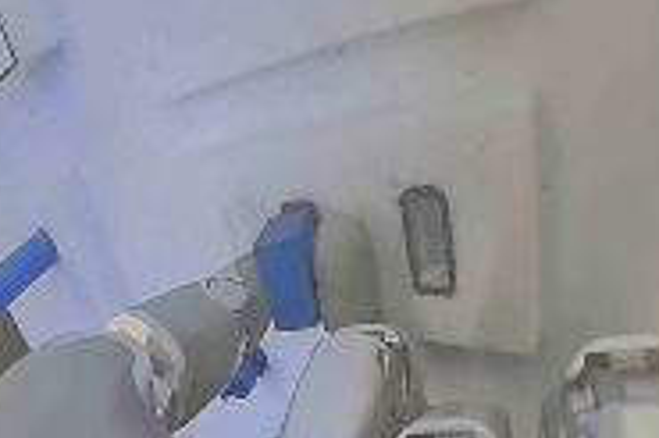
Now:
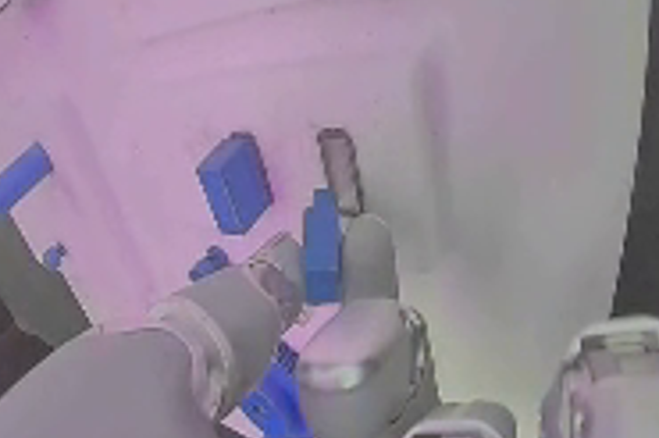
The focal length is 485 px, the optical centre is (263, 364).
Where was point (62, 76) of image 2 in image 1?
[72, 151]
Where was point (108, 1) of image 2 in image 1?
[133, 54]
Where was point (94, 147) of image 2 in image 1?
[108, 233]
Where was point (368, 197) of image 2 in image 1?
[463, 270]
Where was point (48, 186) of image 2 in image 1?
[52, 278]
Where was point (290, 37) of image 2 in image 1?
[364, 81]
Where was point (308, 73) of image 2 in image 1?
[390, 121]
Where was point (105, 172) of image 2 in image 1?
[119, 262]
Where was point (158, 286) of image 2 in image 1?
hidden
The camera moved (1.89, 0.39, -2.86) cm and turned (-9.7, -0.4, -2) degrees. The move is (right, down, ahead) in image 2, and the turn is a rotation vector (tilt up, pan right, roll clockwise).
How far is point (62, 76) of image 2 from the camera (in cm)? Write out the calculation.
In image 1: (72, 151)
Lens distortion: too large to triangulate
Depth by eye ≈ 20.1 cm
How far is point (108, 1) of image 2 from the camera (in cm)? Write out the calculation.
In image 1: (133, 54)
Lens distortion: too large to triangulate
Depth by eye ≈ 14.7 cm
